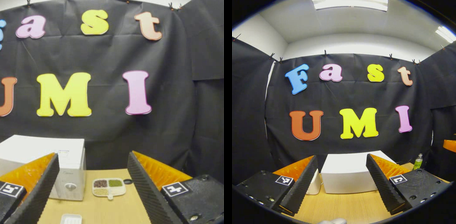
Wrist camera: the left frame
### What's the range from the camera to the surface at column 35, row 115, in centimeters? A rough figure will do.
I'd say 81 cm.

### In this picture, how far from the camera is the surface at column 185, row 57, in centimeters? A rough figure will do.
Maybe 87 cm.

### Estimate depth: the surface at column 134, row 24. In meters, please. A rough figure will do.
The depth is 0.82 m.

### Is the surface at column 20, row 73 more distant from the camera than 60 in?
no

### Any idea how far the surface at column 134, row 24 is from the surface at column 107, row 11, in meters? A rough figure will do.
My estimate is 0.23 m.

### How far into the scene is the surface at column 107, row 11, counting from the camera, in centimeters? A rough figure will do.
That's 78 cm.

